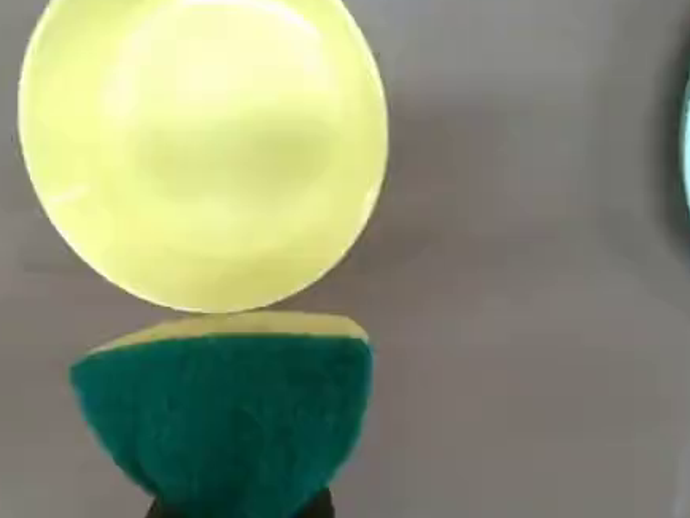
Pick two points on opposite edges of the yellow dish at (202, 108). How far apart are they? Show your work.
Actual size ≈ 12.3 cm
Edge pixels: (19, 125), (385, 125)
Size in pixels = 385 - 19 = 366 px
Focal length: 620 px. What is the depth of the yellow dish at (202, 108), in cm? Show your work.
Depth = focal length * actual size / size in pixels = 620 * 12.3 / 366 = 20.8 cm
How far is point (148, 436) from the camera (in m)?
0.123
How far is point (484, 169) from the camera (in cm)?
23.7
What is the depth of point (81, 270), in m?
0.263
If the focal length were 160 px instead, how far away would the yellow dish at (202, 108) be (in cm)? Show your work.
Depth = focal length * actual size / size in pixels = 160 * 12.3 / 366 = 5.4 cm
